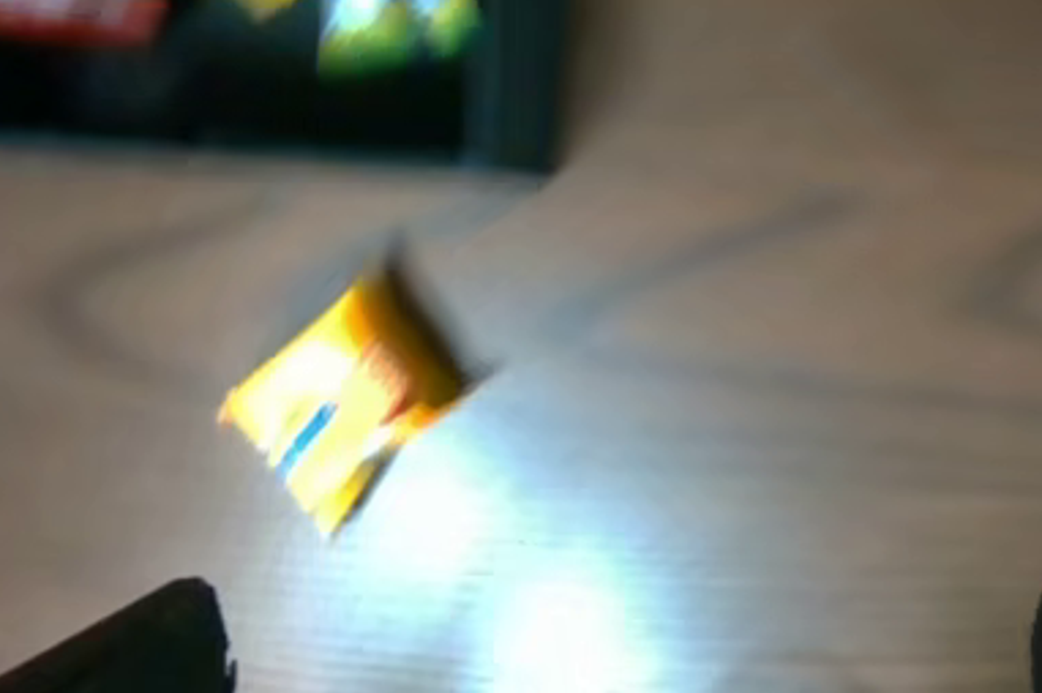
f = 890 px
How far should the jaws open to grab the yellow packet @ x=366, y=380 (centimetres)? 4.9
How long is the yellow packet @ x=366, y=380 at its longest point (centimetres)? 6.9
